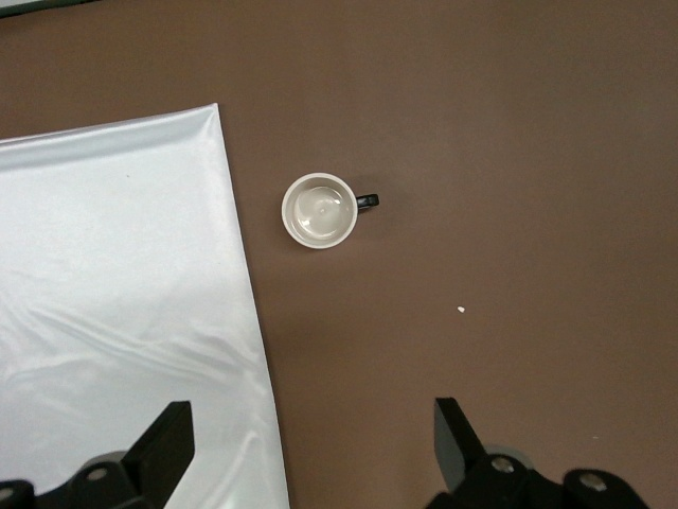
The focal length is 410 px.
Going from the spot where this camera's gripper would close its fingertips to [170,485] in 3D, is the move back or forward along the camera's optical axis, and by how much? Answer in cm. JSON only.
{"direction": "back", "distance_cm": 3.4}

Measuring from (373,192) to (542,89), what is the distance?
0.283 m

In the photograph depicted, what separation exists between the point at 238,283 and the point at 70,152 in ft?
1.018

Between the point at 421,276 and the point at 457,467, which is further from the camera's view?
the point at 421,276

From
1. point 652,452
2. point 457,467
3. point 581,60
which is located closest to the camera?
point 457,467

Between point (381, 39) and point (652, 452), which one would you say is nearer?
point (381, 39)

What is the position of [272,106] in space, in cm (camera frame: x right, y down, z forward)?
(-9.9, -21.5, 58.8)

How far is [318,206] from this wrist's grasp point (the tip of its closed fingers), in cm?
45.4

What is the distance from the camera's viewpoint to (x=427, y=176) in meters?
0.595

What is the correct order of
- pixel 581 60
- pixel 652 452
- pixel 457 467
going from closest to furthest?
pixel 457 467, pixel 581 60, pixel 652 452

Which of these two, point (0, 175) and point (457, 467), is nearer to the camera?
point (457, 467)

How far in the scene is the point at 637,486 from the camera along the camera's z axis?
63.7cm

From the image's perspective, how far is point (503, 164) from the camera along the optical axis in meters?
0.593

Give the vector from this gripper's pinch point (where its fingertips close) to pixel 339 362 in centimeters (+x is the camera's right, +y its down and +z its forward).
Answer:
(0.8, 10.1, 45.8)

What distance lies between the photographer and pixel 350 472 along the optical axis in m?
0.638

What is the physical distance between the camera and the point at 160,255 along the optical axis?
607mm

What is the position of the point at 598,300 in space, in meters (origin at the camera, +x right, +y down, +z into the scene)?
(0.385, 0.067, 0.610)

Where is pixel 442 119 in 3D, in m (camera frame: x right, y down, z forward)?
(0.145, -0.197, 0.587)

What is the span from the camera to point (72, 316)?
0.615 meters

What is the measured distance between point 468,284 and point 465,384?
154 millimetres

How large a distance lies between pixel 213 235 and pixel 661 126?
0.669 metres

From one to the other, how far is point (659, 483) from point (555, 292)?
0.349 meters

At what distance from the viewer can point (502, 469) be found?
0.333ft

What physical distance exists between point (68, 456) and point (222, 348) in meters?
0.304

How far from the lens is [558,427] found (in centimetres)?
62.9

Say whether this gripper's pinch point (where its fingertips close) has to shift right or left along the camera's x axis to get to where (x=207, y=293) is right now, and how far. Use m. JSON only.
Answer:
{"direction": "left", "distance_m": 0.190}

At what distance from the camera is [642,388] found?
2.042 feet
